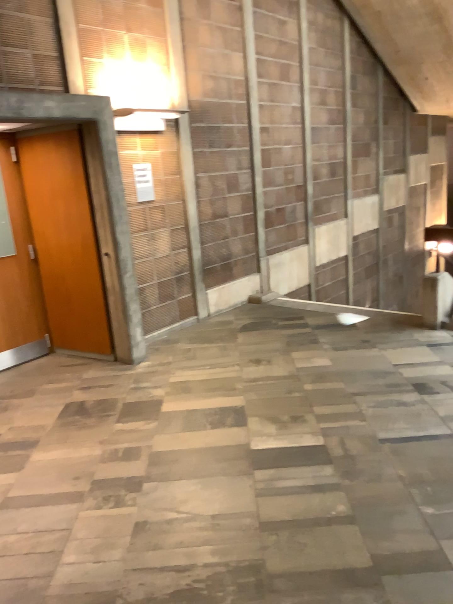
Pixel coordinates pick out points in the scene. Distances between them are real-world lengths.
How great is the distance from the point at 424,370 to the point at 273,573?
2.27 metres

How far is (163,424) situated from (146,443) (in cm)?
24

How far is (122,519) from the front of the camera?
2.43 metres

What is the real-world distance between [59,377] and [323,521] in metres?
2.74

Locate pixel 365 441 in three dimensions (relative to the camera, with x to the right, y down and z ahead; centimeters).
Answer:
(82, 86, 292)

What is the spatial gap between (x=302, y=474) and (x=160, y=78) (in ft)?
12.7

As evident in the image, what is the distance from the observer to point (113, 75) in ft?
14.5

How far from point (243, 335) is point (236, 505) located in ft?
8.20

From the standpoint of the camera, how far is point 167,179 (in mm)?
4922

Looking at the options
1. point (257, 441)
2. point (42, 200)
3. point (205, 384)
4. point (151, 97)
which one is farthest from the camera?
point (151, 97)

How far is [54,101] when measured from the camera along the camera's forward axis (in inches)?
146

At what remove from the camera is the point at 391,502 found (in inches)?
93.9

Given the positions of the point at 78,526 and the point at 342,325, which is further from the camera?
the point at 342,325

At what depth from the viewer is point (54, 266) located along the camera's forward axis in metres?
4.57

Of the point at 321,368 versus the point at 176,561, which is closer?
the point at 176,561

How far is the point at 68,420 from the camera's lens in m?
3.50

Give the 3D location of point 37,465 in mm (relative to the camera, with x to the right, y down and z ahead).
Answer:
(-1121, 1012, 2973)

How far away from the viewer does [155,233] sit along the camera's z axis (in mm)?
4949

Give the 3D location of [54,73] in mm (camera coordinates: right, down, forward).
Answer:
(-1372, -1782, 3990)

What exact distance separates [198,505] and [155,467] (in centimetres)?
44

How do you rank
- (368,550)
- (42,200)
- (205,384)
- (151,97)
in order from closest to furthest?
1. (368,550)
2. (205,384)
3. (42,200)
4. (151,97)

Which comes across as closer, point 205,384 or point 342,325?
point 205,384

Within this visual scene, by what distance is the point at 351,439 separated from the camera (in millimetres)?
2961
